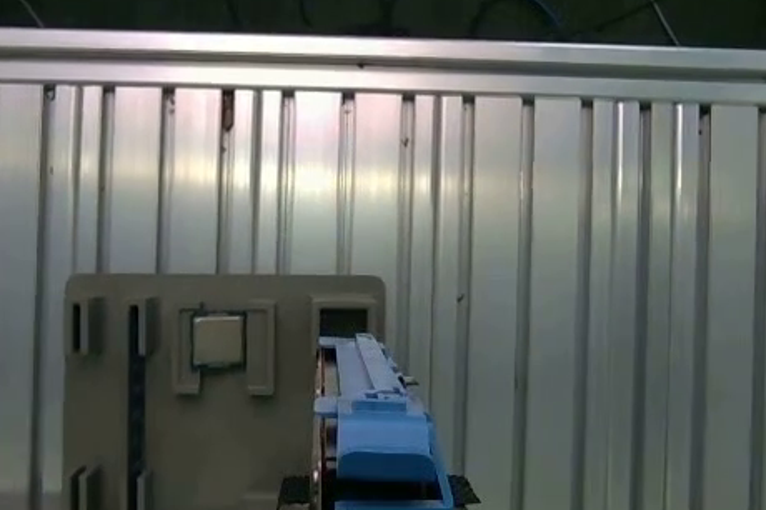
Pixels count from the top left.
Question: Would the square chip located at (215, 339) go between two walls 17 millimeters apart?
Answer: no

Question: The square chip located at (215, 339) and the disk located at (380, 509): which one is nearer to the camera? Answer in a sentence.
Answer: Comparing the square chip located at (215, 339) and the disk located at (380, 509), the smaller distance from the camera belongs to the disk.

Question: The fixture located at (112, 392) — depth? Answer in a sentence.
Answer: The fixture located at (112, 392) is at a depth of 426 millimeters.

